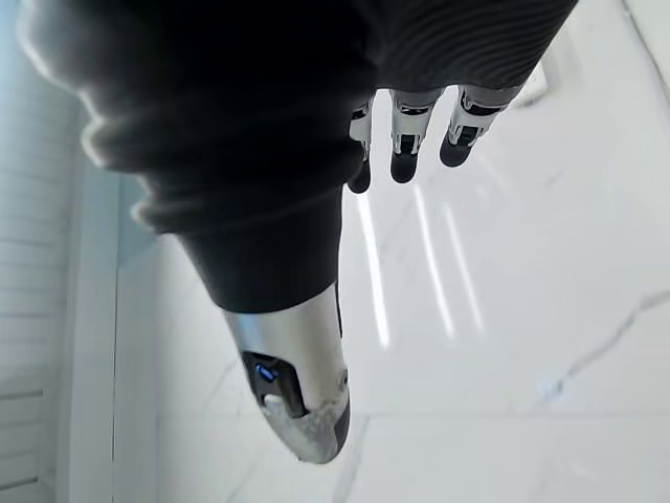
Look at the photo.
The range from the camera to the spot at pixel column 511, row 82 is 4 inches.
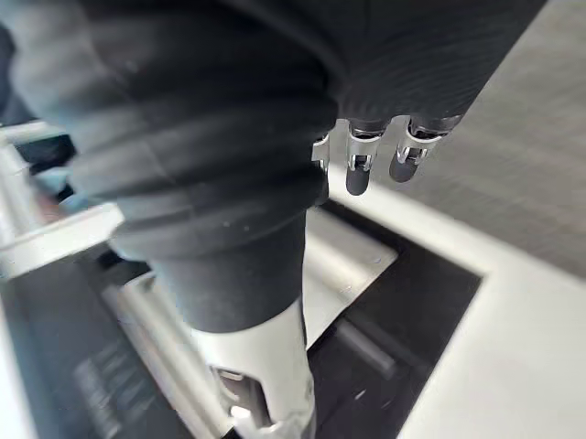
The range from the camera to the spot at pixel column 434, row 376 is 13 inches.
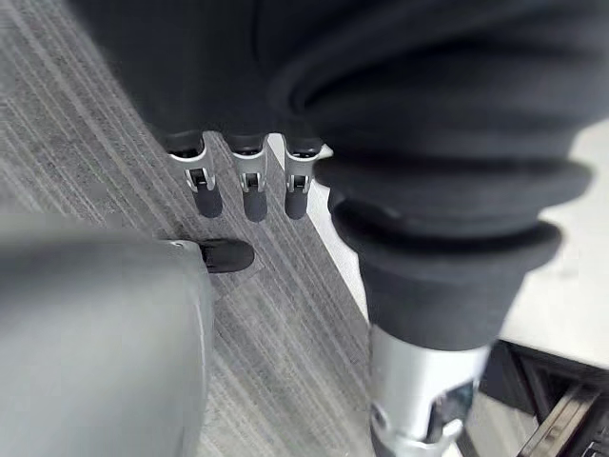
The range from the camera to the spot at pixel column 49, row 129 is 18 inches.
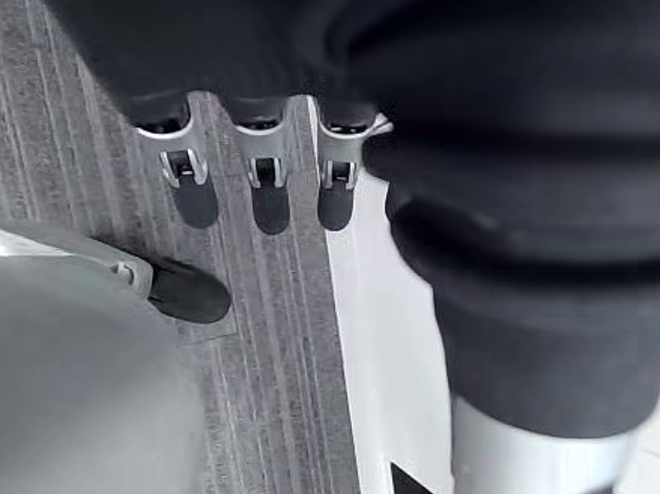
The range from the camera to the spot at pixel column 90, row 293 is 6 inches.
